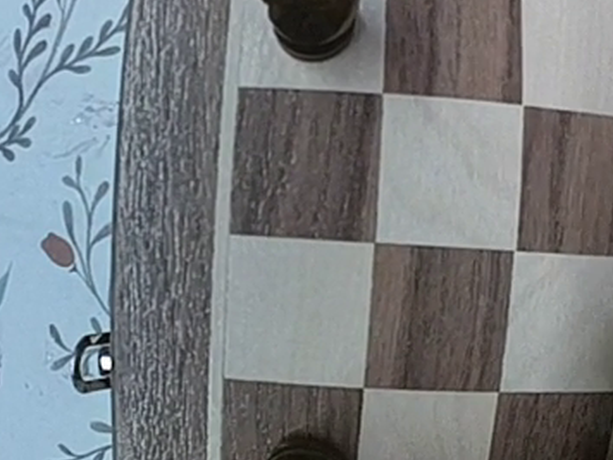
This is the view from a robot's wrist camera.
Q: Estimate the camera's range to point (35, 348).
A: 5.8 in or so.
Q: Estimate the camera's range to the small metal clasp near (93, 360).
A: 5.8 in or so.
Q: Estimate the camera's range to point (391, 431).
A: 4.7 in or so.
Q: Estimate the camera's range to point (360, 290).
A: 4.7 in or so.
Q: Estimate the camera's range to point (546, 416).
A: 4.7 in or so.
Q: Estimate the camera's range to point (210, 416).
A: 4.8 in or so.
